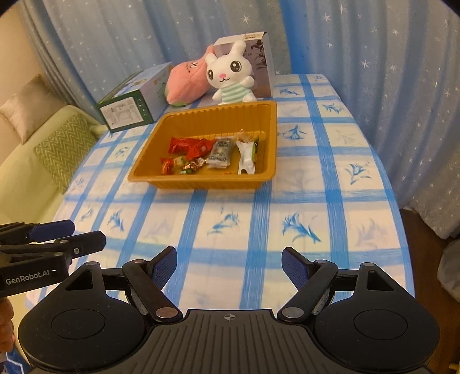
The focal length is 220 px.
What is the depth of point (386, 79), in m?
0.484
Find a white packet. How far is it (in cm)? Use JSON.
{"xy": [246, 158], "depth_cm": 39.1}
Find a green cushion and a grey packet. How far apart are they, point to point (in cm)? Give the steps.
Green cushion: pixel (61, 146), depth ≈ 99.4 cm
Grey packet: pixel (219, 152), depth ≈ 41.7 cm
Offset in the image plane ≈ 103.1 cm
Depth offset = 99.4 - 41.7 = 57.7 cm
Distance = √(offset in the image plane² + depth offset²) = √(103.1² + 57.7²) = 118.1 cm
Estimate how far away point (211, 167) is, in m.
0.421
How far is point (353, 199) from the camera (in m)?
0.315
